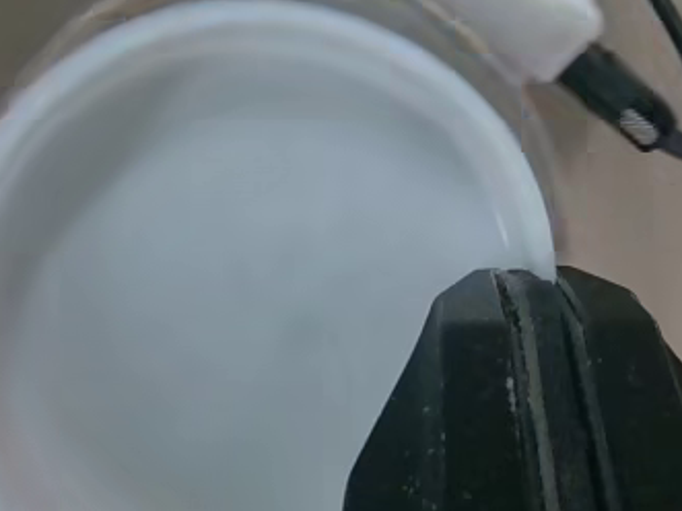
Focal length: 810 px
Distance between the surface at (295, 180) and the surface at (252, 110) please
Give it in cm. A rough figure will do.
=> 1 centimetre.
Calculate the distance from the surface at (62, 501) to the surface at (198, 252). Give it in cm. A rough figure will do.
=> 3 centimetres.
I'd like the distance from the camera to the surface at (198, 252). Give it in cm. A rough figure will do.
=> 11 centimetres.
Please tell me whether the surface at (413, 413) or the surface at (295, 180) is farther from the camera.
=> The surface at (295, 180).
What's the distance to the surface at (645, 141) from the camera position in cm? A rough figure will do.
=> 15 centimetres.
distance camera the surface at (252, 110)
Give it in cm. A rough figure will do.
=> 10 centimetres.
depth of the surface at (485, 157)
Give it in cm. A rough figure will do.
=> 10 centimetres.
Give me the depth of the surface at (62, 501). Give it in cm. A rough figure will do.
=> 10 centimetres.
